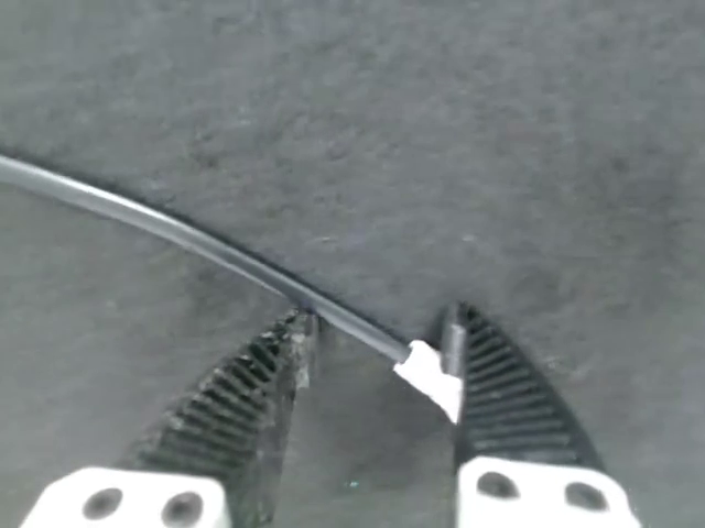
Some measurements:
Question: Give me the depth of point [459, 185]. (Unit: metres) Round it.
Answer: Close to 0.12 m.

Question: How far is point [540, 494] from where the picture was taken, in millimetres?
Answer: Point [540, 494] sits about 74 mm away.

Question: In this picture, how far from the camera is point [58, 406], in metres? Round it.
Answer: Around 0.14 m.

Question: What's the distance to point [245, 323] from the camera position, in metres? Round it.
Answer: Roughly 0.14 m from the viewpoint.

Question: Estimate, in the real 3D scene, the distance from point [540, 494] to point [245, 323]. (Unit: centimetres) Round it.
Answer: Estimated: 8 cm.

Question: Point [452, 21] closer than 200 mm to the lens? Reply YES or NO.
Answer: YES

